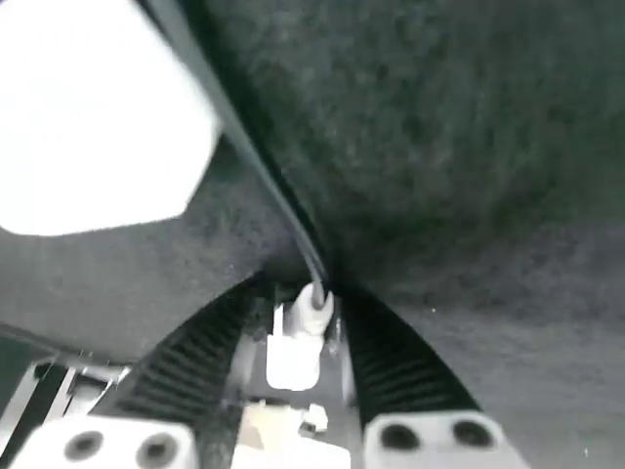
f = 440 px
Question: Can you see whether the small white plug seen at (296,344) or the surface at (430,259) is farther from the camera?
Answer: The small white plug seen at (296,344), it's more distant.

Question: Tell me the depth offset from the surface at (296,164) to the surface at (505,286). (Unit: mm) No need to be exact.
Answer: Around 20 millimetres deeper.

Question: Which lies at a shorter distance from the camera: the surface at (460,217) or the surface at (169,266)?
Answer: I'd say the surface at (460,217).

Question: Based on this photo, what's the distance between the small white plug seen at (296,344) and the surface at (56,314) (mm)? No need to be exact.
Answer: Roughly 105 millimetres.

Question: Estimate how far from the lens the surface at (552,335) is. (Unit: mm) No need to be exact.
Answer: Approximately 118 millimetres.

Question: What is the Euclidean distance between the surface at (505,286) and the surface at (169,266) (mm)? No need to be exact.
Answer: Around 88 millimetres, point to point.

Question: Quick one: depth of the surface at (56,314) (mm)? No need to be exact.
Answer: It's roughly 170 millimetres from the lens.

